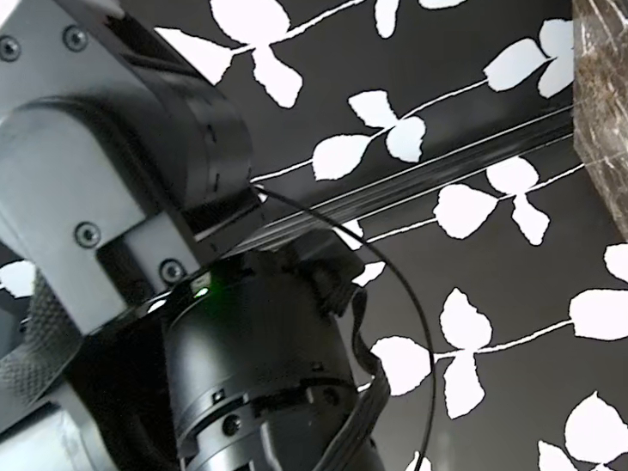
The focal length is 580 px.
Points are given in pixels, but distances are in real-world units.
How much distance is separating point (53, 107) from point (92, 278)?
0.042 meters

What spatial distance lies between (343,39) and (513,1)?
0.228 metres

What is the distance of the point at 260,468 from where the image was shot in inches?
6.94

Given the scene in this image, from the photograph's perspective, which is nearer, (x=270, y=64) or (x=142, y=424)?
(x=142, y=424)

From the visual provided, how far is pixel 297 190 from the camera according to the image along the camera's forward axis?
37.15 inches

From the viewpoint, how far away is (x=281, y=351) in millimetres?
196

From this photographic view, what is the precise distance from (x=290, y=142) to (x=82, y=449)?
0.691m

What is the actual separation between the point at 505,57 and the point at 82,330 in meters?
0.747

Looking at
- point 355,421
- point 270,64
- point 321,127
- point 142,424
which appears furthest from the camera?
point 321,127

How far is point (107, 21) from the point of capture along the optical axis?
8.10 inches

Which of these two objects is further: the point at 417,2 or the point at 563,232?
the point at 563,232

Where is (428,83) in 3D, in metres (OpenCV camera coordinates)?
(0.166, -0.204, 0.813)

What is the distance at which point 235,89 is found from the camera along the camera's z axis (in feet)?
2.579

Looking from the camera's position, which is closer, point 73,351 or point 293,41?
point 73,351

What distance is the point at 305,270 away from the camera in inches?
8.99

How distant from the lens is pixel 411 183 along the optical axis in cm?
94.2

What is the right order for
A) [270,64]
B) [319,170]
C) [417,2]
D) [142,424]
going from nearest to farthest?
[142,424] → [417,2] → [270,64] → [319,170]

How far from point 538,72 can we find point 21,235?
0.793 meters

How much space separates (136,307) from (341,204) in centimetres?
80.7

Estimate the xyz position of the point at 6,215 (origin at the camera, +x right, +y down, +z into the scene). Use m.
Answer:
(-0.077, -0.005, 0.176)

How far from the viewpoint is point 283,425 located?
180mm

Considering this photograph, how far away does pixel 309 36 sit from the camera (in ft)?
2.419

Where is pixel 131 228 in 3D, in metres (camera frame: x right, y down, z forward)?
(-0.045, -0.002, 0.169)
